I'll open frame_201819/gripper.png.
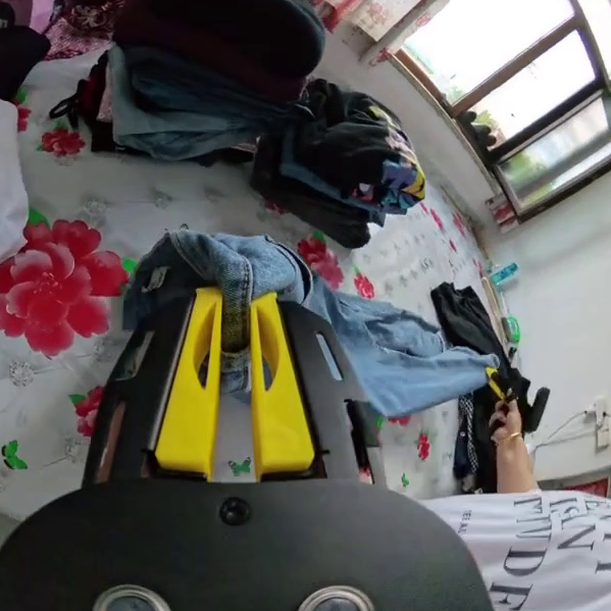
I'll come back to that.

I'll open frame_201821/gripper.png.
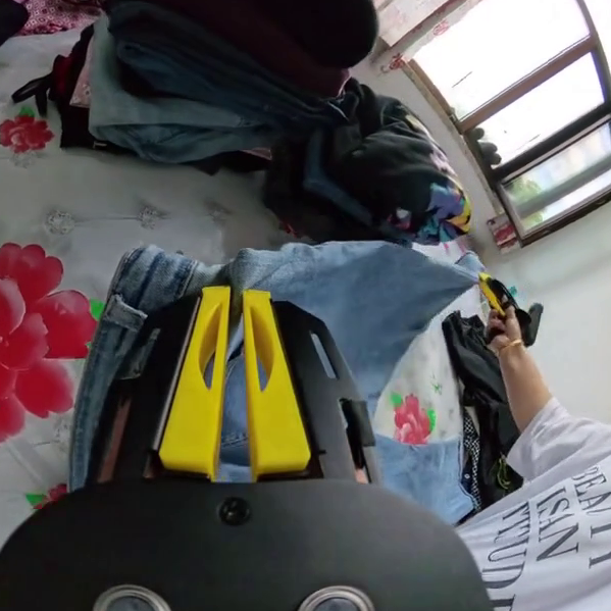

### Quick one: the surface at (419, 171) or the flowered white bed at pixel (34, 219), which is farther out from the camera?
the surface at (419, 171)

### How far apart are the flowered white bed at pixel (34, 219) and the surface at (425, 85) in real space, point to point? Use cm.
about 223.0 cm

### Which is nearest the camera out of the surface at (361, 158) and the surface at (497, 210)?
the surface at (361, 158)

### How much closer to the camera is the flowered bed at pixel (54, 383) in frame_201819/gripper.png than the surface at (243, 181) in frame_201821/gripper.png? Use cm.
25.1 cm

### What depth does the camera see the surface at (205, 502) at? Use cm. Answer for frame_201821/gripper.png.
about 4.8 cm

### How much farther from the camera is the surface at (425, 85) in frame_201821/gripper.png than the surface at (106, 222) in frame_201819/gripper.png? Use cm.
115.2 cm

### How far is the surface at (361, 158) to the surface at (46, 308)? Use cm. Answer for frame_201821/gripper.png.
about 46.5 cm

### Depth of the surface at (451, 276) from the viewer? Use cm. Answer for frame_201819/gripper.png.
about 147.3 cm

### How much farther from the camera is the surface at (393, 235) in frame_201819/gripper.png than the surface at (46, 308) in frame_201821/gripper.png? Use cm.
88.3 cm

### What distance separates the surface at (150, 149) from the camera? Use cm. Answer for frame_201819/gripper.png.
about 44.3 cm

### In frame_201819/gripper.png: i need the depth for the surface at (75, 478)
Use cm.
about 24.8 cm

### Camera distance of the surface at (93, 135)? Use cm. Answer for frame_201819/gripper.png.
about 38.3 cm

